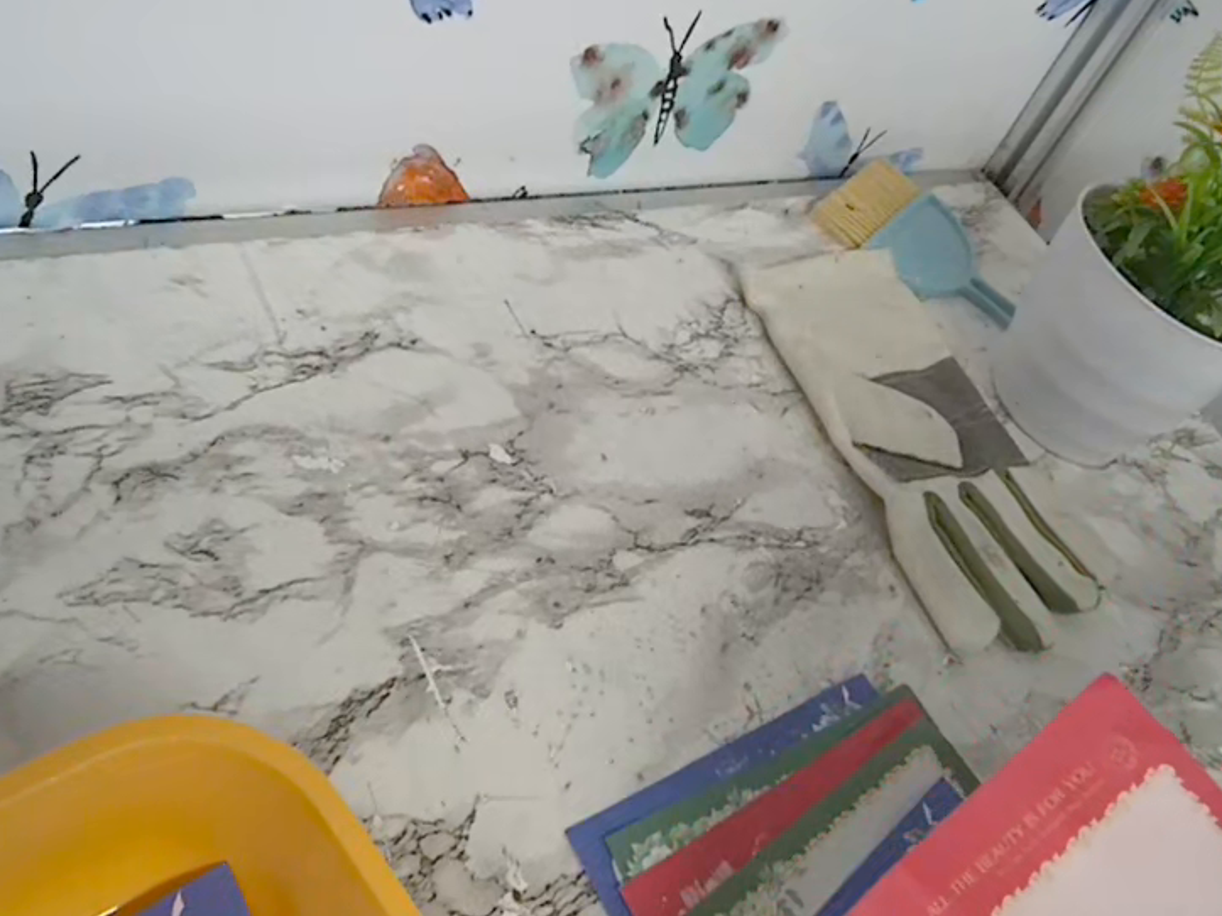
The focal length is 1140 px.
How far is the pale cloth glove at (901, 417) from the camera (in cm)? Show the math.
Physical size ~ 24.6 cm
Edges: (793, 262), (1053, 634)
Apparent size = sqrt((1053 - 793)**2 + (634 - 262)**2) = 454 px
Distance = focal length * physical size / apparent size = 1140 * 24.6 / 454 = 61.8 cm
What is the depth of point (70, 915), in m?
0.331
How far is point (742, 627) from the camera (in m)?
0.511
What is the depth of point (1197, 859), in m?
0.319
